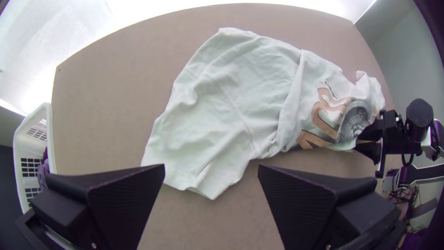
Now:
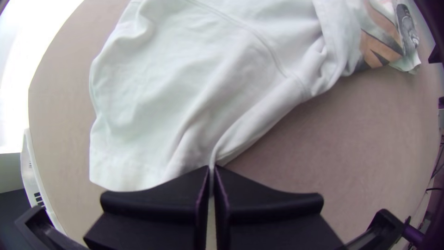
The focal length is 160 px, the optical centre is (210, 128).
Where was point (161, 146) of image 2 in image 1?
[189, 162]
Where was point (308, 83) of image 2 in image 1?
[261, 154]
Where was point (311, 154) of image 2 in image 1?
[254, 183]
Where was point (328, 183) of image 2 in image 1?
[261, 199]
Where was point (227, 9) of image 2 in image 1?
[237, 106]
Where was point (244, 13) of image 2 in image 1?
[244, 111]
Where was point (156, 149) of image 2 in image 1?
[186, 163]
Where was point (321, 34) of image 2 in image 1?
[277, 130]
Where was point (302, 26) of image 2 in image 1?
[268, 124]
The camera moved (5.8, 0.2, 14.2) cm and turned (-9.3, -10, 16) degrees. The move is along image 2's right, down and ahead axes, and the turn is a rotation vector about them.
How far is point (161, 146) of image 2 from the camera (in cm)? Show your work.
Same point in image 1: (189, 162)
Lens distortion: small
With the camera's turn undone = (189, 162) rotated by (9.3, 10, -16) degrees = (223, 136)
Disparity in x = 223 - 161 = 62 px
Pixels from centre = 223 - 210 = 13 px
Depth = (focal length · move right - pixels from centre · move ahead) / disparity = (160 · 5.8 - 13 · 14.2) / 62 = (928 - 184.6) / 62 = 743.4 / 62 = 12.0 cm
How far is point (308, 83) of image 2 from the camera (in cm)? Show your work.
Same point in image 1: (261, 154)
Lens distortion: too large to triangulate
Estimated depth ≈ 9.3 cm
